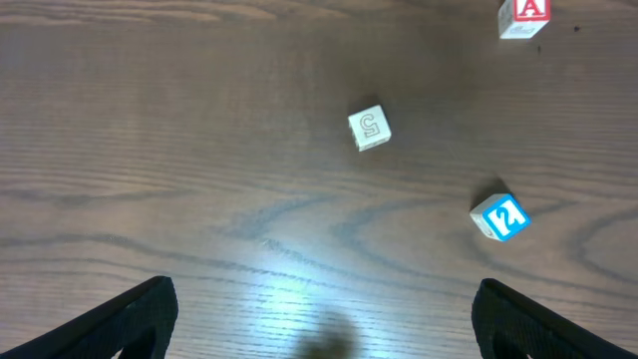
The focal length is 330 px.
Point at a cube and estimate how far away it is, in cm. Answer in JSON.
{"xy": [523, 14], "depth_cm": 27.7}
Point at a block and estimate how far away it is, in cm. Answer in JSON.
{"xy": [369, 123], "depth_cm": 28.4}
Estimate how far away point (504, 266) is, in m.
0.295
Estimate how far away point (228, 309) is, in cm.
31.8
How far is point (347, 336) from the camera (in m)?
0.306
